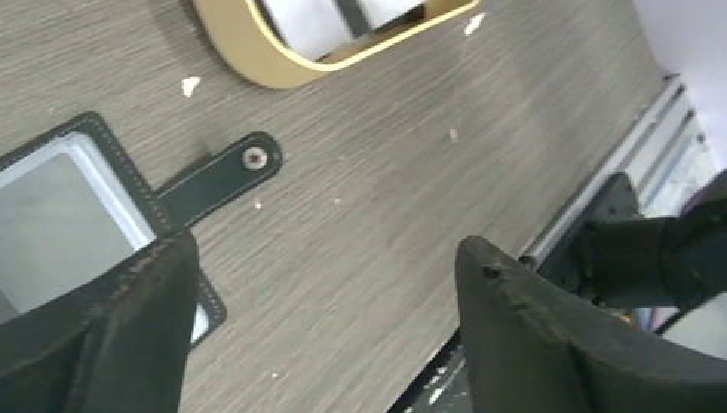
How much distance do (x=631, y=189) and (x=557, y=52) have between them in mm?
133

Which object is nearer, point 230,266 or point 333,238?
point 230,266

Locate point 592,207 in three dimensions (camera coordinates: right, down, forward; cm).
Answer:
(17.6, 0.0, 50.2)

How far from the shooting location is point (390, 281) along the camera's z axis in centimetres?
35.2

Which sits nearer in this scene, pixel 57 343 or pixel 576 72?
pixel 57 343

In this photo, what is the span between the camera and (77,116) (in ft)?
0.798

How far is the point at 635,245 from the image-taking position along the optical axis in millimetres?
445

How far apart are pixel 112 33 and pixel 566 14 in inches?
15.76

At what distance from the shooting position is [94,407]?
8.6 cm

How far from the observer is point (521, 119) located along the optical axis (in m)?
0.465

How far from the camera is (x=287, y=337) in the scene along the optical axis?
0.301 metres

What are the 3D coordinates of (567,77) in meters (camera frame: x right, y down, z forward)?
(0.164, -0.104, 0.520)

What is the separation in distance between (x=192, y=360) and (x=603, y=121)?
1.378ft

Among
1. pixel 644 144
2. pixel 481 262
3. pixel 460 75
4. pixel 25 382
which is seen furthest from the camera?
pixel 644 144

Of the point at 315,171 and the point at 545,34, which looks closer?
the point at 315,171

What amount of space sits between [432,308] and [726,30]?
1.553 ft

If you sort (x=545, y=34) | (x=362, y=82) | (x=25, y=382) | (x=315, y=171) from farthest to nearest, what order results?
(x=545, y=34), (x=362, y=82), (x=315, y=171), (x=25, y=382)

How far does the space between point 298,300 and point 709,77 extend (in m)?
0.558

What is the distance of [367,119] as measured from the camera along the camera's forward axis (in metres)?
0.356

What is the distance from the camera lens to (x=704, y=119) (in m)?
0.696

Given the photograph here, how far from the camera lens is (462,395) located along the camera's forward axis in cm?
38.0

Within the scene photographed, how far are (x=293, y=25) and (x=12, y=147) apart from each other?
143 mm

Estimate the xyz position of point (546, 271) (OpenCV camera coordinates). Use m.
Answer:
(0.124, 0.043, 0.446)
